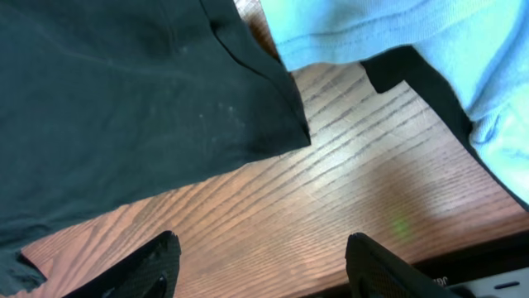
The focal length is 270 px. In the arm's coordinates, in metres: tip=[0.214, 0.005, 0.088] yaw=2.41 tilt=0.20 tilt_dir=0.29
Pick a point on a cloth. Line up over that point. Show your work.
Cloth: pixel (467, 34)
Going straight down, the gripper lands at: (279, 116)
Gap right in the picture ≈ 0.085 m
Gap up in the picture ≈ 0.057 m
Picture right, in the arm's axes = (cos(yaw), sin(yaw)) = (cos(2.41), sin(2.41)) = (-0.744, 0.668)
Picture up, in the arm's axes = (-sin(yaw), cos(yaw)) = (-0.668, -0.744)
Move = gap right × picture right + gap up × picture up = 0.085 × (-0.744, 0.668) + 0.057 × (-0.668, -0.744) = (-0.101, 0.014) m
Target = tip + move = (0.214, 0.005) + (-0.101, 0.014) = (0.113, 0.019) m
Distance to move = √((-0.101)² + 0.014²) = 0.102 m
Lined up already (within 0.02 m)? 0.102 ≥ 0.02, so no
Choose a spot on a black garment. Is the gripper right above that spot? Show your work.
Black garment: pixel (150, 100)
Going straight down, the gripper lands at: (279, 116)
Gap right in the picture ≈ -0.085 m
Gap up in the picture ≈ 0.009 m
Picture right, in the arm's axes = (cos(yaw), sin(yaw)) = (cos(2.41), sin(2.41)) = (-0.744, 0.668)
Picture up, in the arm's axes = (-sin(yaw), cos(yaw)) = (-0.668, -0.744)
Move = gap right × picture right + gap up × picture up = -0.085 × (-0.744, 0.668) + 0.009 × (-0.668, -0.744) = (0.057, -0.063) m
Target = tip + move = (0.214, 0.005) + (0.057, -0.063) = (0.271, -0.058) m
Distance to move = √(0.057² + (-0.063)²) = 0.085 m
Lined up (within 0.02 m)? 0.085 ≥ 0.02, so no
